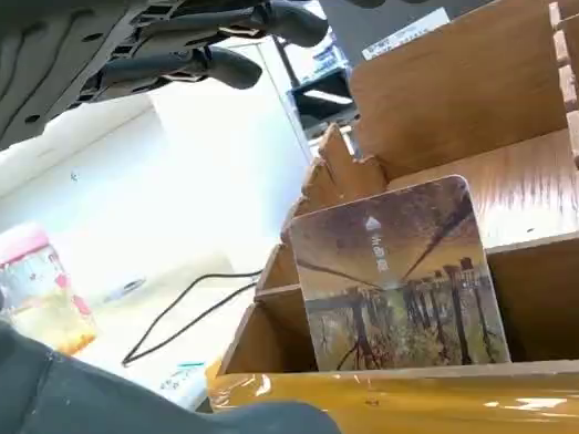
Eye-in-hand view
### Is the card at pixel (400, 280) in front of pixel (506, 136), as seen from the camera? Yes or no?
Yes

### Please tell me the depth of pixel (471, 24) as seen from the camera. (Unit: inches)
7.3in

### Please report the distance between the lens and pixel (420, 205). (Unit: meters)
0.104m

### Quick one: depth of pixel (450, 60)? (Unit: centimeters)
19.5cm

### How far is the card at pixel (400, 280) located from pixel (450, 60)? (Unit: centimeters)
12.4cm

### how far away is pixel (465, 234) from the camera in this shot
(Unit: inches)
3.9in

